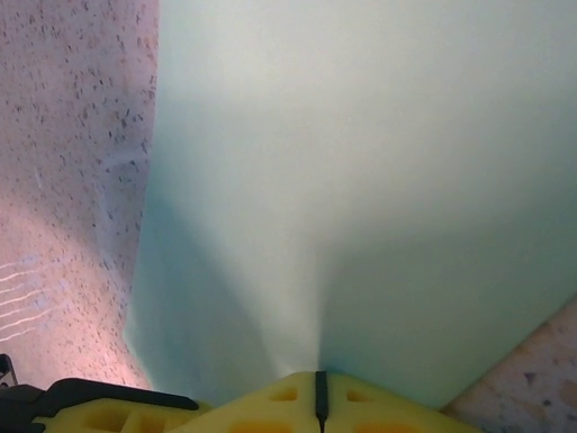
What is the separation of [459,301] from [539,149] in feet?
0.083

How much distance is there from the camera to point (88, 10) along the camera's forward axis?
0.432ft

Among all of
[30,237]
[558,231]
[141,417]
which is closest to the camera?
[558,231]

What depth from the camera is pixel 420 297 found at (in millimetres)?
70

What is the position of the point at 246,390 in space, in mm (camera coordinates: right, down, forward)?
(-11, 48, 120)

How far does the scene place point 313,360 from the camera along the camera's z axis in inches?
3.73

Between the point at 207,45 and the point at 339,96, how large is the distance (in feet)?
0.123

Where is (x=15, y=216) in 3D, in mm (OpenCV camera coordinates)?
(-165, 0, 276)

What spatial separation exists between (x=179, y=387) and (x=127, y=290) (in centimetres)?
4.1

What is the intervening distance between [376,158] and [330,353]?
0.043 metres

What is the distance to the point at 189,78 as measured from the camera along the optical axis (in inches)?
4.04

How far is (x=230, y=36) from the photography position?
0.292 feet

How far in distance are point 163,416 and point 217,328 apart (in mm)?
26

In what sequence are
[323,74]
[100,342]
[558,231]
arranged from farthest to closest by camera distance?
[100,342] → [323,74] → [558,231]

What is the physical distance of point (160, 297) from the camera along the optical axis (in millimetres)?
146

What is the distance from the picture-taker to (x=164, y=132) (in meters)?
0.117

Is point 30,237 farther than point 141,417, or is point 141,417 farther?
point 30,237

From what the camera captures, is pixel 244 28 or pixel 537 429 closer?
pixel 537 429

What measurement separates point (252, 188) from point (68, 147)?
0.112 meters

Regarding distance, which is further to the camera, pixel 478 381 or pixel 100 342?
pixel 100 342

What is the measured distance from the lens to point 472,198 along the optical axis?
5.9 centimetres

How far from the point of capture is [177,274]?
0.133 m

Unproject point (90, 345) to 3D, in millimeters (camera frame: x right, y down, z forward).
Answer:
(-100, 66, 227)
